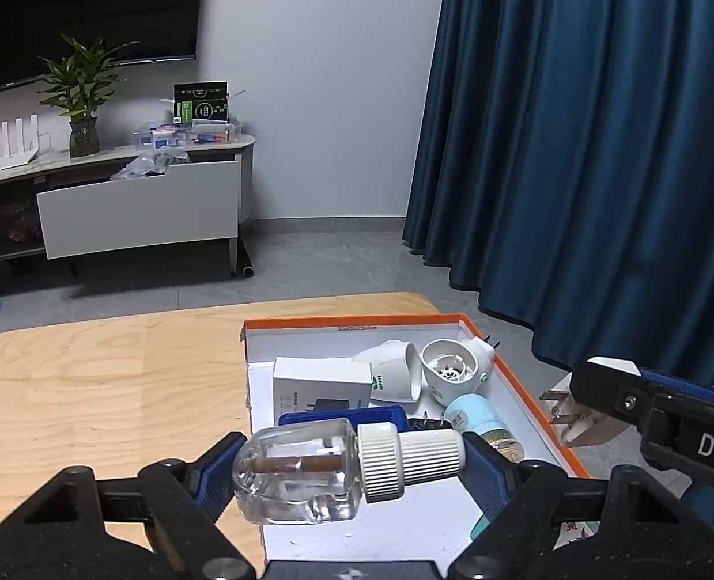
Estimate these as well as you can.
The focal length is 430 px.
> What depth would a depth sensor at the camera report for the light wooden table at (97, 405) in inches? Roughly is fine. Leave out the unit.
13
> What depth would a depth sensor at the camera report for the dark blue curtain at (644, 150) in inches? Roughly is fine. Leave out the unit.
32
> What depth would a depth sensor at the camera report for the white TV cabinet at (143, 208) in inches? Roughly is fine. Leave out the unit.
42
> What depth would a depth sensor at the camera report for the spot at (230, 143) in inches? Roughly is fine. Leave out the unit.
49
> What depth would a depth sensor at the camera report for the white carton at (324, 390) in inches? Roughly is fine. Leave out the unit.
11
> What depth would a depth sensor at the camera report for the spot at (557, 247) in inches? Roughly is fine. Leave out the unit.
45
